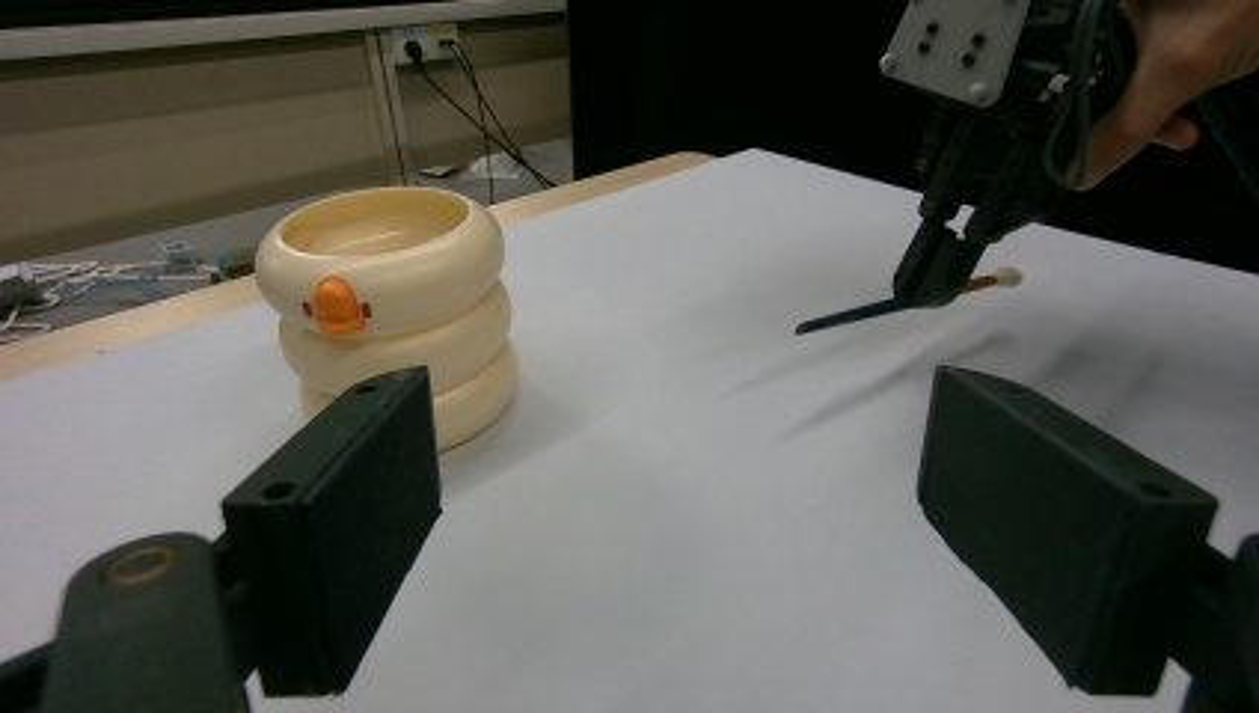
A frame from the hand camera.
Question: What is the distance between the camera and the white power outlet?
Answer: Looks like 150.9 centimeters.

